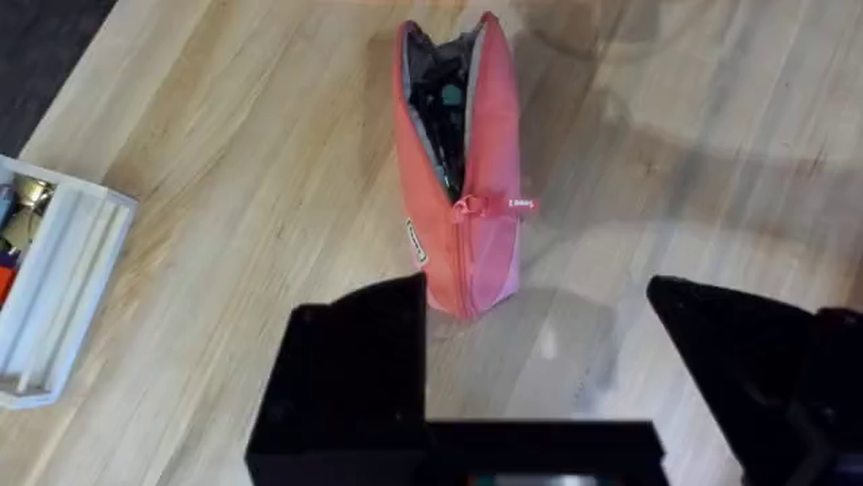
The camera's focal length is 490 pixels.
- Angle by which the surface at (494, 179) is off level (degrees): 42°
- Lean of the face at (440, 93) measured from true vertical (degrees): 77°
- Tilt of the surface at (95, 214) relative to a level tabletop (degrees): 32°
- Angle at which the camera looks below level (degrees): 79°
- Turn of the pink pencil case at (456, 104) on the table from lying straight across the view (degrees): 84°
